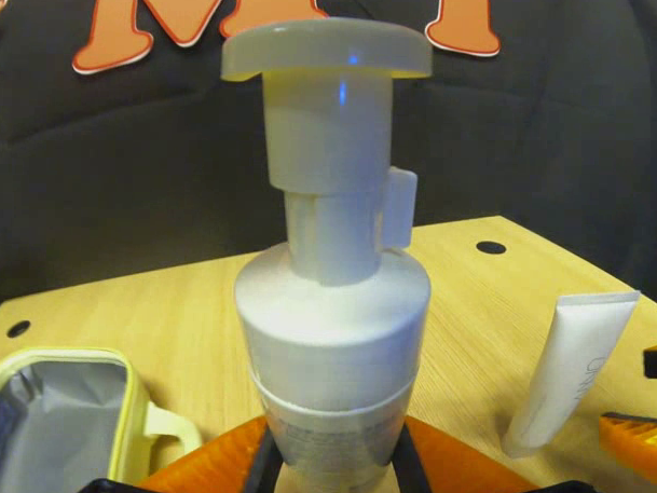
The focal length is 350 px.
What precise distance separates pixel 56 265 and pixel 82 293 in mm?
83

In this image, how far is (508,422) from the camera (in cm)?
25.2

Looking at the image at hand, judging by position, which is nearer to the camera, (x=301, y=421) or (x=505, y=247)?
(x=301, y=421)

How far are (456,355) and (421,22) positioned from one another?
0.56m

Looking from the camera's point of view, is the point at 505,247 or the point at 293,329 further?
the point at 505,247

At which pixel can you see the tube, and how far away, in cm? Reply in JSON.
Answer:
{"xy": [571, 373], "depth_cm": 14.9}

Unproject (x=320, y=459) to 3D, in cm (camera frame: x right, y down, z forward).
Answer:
(-0.3, 8.0, 9.3)

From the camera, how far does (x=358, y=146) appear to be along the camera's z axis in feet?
0.22

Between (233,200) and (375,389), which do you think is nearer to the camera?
(375,389)

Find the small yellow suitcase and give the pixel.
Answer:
(16, 421)

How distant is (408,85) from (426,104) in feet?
0.16

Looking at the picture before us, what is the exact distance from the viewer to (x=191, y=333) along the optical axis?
16.22 inches

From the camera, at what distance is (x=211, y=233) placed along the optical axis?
56.3 cm

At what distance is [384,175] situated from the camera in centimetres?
7.4

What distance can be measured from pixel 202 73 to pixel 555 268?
0.66 metres

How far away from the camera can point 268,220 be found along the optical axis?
576 millimetres

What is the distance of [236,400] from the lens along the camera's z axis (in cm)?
32.5

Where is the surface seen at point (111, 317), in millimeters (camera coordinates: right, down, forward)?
(-342, 119, 449)

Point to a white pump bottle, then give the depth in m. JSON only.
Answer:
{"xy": [330, 355], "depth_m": 0.069}

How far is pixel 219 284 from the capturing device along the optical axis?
0.51 metres
